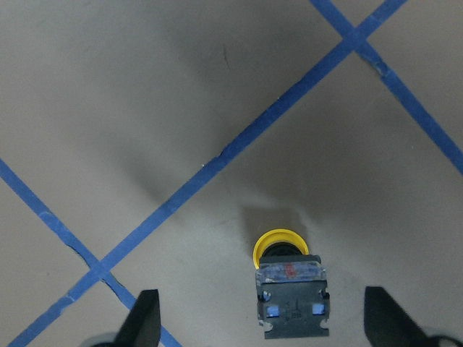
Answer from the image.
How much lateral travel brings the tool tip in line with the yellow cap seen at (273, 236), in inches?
Right: 0.6 inches.
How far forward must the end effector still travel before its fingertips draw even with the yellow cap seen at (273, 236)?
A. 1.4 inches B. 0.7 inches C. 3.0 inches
C
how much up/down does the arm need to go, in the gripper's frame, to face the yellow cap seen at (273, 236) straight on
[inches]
Up: 0.2 inches.
